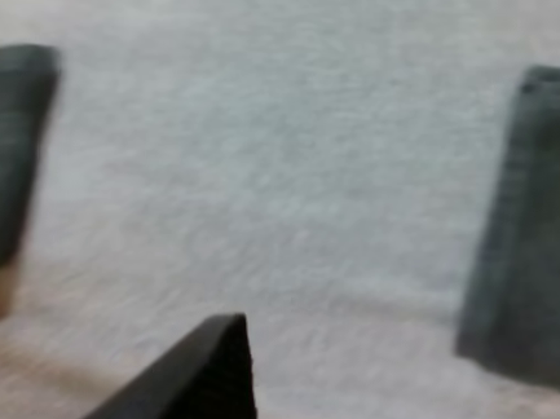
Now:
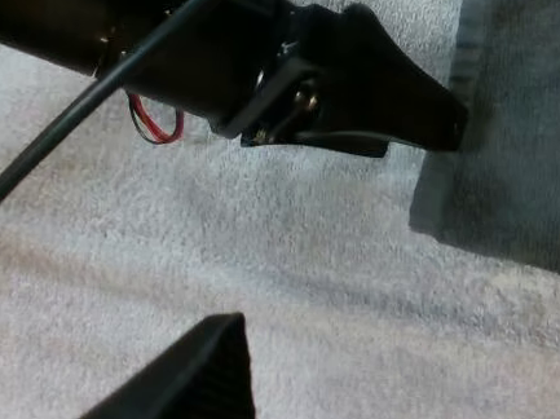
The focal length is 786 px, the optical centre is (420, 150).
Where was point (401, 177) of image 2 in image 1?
[443, 298]
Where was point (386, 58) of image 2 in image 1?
moved
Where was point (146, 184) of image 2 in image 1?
[188, 297]
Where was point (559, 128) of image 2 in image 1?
out of view
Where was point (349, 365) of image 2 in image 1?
out of view
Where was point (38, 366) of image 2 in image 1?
out of view
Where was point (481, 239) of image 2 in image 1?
[528, 368]
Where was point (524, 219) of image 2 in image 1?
out of view
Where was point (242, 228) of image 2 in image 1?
[282, 346]
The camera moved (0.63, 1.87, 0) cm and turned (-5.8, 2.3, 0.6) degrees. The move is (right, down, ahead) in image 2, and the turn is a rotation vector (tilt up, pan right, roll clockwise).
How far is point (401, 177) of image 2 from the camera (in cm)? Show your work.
Match in image 1: (443, 298)
Lens distortion: small
With the camera's turn undone = (443, 298) rotated by (5.8, -2.3, -0.6) degrees = (412, 217)
Shift in y = 217 − 177 = 40 px
Pixels from centre = 217 − 150 = 67 px
Depth = (focal length × move down − pixels from centre × move ahead) ÷ shift = (786 × 1.87 − 67 × 0) ÷ 40 = (1469.82 − 0) ÷ 40 = 1469.82 ÷ 40 = 36.7 cm
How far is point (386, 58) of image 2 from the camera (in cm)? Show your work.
Match in image 1: it moved, so can't triangulate
Estimated depth ≈ 29.4 cm
